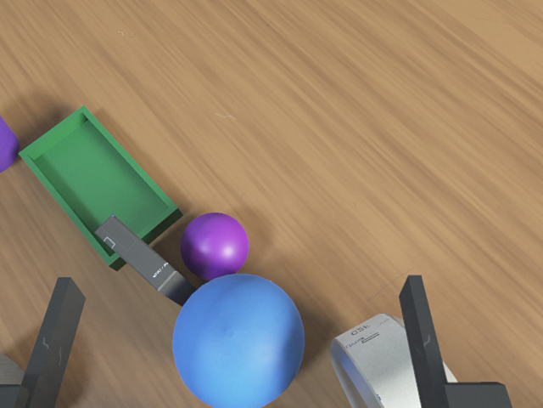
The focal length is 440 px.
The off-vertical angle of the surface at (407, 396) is 77°.
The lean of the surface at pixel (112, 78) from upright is 90°.
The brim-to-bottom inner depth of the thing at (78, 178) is 1.0 centimetres.
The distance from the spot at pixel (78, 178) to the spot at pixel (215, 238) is 12.1 centimetres.
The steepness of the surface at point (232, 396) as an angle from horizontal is 50°.
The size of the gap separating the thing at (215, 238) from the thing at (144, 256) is 0.5 centimetres.
